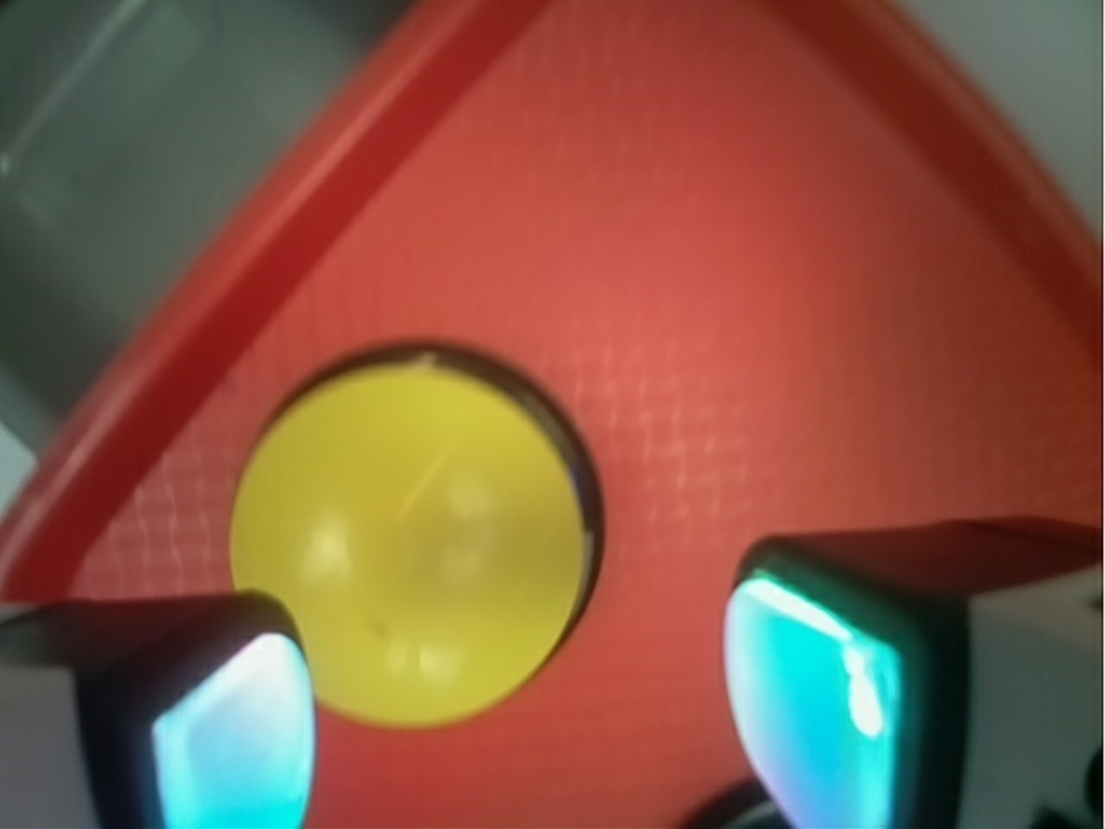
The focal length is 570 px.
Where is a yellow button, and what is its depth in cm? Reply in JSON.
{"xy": [411, 544], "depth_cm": 11.0}
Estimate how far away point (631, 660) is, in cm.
14.7
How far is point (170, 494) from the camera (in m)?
0.141
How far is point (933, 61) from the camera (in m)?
0.139
